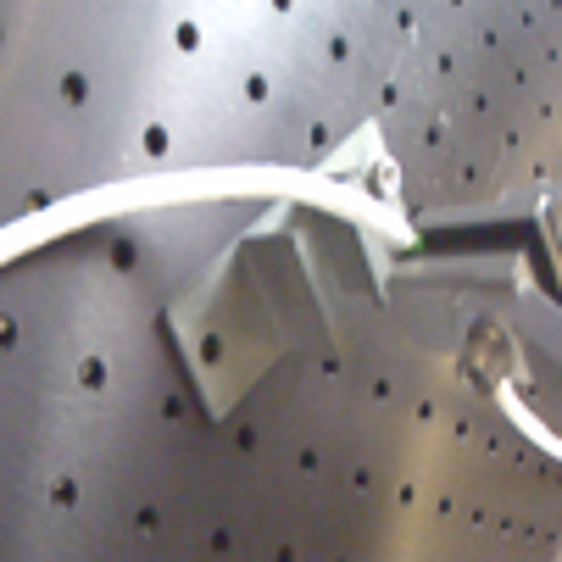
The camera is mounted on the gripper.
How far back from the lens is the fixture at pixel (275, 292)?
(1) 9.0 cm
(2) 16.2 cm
2

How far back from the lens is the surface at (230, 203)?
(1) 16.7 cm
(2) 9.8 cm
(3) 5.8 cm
1

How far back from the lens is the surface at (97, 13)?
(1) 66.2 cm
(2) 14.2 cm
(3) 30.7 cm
2

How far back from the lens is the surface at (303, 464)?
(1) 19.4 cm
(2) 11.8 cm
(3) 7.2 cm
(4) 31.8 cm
1

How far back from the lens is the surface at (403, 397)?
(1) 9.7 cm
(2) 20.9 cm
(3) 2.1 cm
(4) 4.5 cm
2

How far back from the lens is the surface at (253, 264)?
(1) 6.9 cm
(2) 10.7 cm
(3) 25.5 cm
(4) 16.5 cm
4

